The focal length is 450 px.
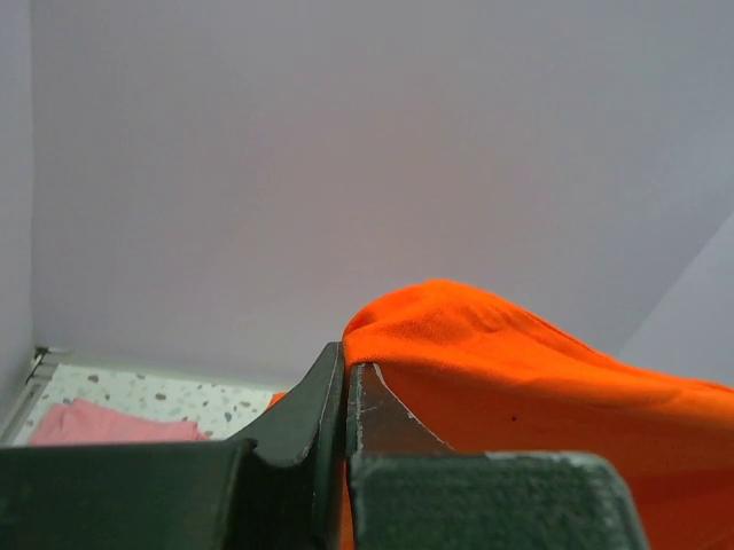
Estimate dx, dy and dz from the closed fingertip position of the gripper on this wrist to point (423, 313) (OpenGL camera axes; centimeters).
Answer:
(2.5, 1.3, -0.1)

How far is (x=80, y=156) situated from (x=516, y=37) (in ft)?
2.08

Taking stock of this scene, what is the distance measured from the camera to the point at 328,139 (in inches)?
26.17

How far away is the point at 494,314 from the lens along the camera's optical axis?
158 mm

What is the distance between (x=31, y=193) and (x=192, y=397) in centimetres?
41.6

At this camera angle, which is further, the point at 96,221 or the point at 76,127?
the point at 96,221

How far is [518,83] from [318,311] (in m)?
0.51

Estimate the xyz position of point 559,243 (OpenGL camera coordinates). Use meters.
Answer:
(0.348, 0.067, -0.840)

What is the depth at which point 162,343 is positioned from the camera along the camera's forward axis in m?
0.82

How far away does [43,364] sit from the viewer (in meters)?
0.76

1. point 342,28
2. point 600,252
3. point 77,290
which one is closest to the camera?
point 342,28

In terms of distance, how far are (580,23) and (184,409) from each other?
0.87 metres

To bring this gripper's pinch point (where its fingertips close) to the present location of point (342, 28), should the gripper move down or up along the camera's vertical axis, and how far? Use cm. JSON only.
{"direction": "up", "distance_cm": 35.5}

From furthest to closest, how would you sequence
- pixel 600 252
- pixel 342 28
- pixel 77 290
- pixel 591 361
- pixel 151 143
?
pixel 600 252 → pixel 77 290 → pixel 151 143 → pixel 342 28 → pixel 591 361

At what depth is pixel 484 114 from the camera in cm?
67.4

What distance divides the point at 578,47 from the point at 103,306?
856 mm

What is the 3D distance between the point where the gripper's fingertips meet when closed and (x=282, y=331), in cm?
72.8

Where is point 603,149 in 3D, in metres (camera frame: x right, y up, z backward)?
(0.379, 0.214, -0.733)

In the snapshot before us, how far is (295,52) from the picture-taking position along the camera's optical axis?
0.59 metres

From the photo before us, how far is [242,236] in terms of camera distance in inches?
28.78

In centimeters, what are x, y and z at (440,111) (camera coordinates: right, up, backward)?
(9.9, 24.9, -66.3)

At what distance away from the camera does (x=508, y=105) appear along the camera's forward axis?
2.200ft

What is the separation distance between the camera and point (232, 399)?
0.84m

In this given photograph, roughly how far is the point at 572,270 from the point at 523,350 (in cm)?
80.7

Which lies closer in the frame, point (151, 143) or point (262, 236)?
point (151, 143)

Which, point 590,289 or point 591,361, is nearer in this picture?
point 591,361

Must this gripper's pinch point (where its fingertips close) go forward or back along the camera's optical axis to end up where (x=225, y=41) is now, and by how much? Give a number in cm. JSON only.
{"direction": "forward", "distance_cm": 42.9}
